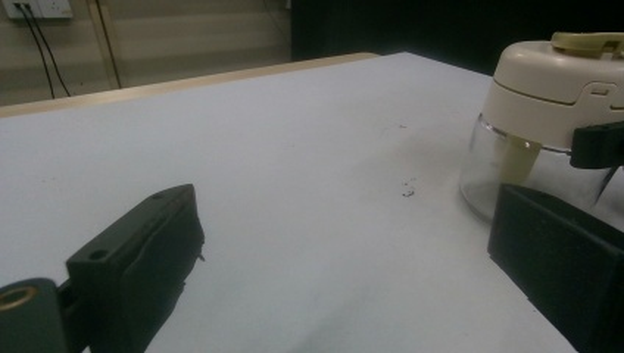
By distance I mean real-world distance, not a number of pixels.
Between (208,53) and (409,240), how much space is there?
5.184 ft

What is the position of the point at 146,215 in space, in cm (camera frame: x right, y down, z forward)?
(-3.8, 0.9, 7.2)

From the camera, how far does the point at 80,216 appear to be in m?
0.209

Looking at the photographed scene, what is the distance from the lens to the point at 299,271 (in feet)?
0.619

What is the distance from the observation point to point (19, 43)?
1.041m

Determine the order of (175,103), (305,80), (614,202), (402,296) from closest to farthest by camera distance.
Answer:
(402,296), (614,202), (175,103), (305,80)

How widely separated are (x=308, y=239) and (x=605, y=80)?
186 mm

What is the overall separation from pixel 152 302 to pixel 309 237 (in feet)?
0.488

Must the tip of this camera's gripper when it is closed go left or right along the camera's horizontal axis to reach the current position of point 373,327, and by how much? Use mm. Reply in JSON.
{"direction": "right", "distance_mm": 22}

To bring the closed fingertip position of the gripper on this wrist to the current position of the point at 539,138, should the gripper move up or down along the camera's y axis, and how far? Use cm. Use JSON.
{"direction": "up", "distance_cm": 3.0}

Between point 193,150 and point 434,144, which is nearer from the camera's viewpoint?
point 193,150

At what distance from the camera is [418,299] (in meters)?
0.180

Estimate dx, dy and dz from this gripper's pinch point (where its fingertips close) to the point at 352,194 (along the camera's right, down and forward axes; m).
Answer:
(0.022, 0.007, 0.139)

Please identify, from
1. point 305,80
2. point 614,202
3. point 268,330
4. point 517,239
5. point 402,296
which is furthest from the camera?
point 305,80

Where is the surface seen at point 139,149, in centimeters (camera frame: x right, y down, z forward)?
(-15.4, -2.4, 28.2)

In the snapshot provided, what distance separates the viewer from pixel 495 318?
0.173 metres

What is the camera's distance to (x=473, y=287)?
189 millimetres

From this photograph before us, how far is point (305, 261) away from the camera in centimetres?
19.5

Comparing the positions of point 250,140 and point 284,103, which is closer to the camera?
point 250,140

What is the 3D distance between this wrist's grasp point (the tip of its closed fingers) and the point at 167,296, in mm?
63

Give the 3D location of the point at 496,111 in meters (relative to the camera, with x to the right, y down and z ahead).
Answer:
(0.123, -0.044, 0.211)

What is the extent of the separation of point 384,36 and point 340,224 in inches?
34.63

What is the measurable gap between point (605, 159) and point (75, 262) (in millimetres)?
226

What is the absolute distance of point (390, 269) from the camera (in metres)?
0.195

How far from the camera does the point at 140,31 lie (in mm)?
1291

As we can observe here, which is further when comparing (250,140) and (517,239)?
(250,140)

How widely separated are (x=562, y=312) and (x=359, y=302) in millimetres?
119
